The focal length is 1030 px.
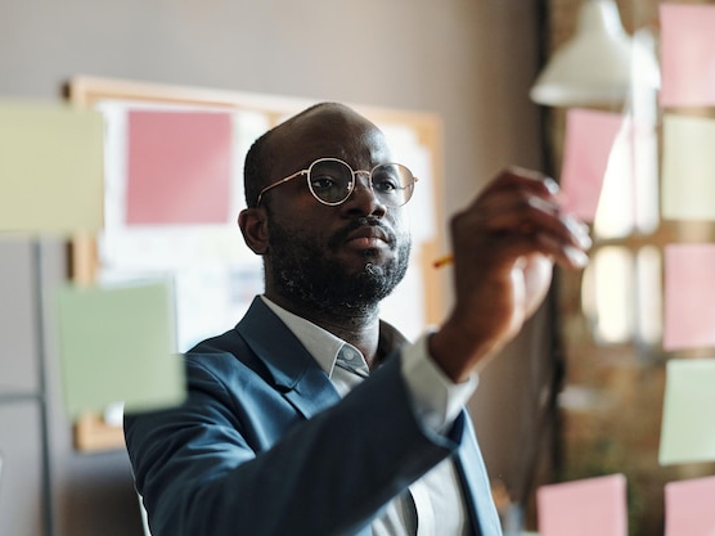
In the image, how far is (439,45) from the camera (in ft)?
12.1

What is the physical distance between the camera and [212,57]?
3018 millimetres

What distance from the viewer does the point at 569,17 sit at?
3.95 metres

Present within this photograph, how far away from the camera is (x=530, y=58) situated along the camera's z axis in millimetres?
4040

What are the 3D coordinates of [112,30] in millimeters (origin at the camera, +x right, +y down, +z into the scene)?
(-669, -649, 2793)

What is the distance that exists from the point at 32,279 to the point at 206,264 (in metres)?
0.51

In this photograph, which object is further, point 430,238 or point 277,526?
point 430,238

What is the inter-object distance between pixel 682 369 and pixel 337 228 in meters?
0.59

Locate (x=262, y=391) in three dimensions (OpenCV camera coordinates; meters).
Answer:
(-0.10, 0.13, 1.05)

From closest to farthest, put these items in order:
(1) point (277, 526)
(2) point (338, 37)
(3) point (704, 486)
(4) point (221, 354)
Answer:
(1) point (277, 526)
(4) point (221, 354)
(3) point (704, 486)
(2) point (338, 37)

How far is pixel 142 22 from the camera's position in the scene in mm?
2864

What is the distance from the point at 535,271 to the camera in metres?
0.73

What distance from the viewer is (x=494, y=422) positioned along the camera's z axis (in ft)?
12.5

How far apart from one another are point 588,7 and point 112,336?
7.35 ft

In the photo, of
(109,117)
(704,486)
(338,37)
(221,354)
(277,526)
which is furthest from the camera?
(338,37)

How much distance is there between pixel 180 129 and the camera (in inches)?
29.0

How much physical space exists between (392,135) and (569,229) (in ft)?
9.29

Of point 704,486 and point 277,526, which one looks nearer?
point 277,526

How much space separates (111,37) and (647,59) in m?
1.41

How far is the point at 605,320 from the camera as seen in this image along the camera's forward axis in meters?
3.83

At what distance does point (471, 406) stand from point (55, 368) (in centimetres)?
163

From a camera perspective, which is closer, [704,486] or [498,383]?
[704,486]

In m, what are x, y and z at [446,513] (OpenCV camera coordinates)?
(0.10, 0.27, 1.13)
